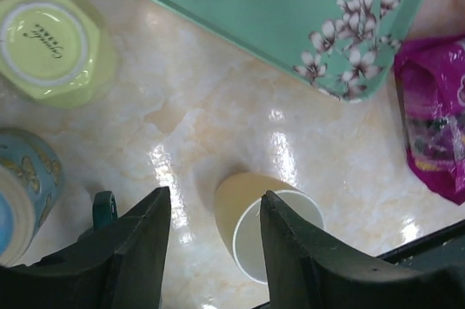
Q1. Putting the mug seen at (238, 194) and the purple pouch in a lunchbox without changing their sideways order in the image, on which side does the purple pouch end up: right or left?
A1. Right.

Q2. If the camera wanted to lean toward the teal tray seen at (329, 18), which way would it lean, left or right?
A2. Right.

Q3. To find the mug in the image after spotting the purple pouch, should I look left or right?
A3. Left.

